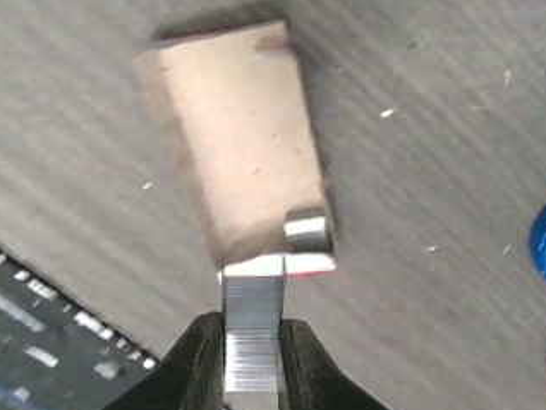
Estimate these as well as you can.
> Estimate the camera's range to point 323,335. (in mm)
Close to 242 mm.
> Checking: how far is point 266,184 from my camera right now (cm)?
Estimated at 20.9 cm.
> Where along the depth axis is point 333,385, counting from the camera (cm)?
It's roughly 10.0 cm from the lens.
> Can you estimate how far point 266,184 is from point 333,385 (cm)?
Approximately 11.5 cm.
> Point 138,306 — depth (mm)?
243 mm.
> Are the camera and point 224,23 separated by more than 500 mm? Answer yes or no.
no
